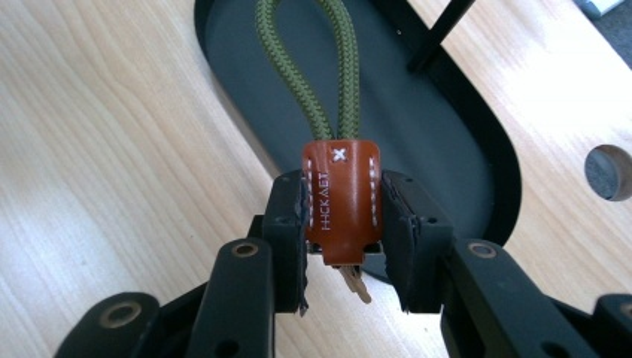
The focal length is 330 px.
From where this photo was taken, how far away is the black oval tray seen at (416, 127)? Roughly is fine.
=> 26 cm.
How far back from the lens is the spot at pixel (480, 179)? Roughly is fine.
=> 26 cm.
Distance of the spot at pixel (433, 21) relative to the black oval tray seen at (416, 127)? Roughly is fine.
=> 10 cm.
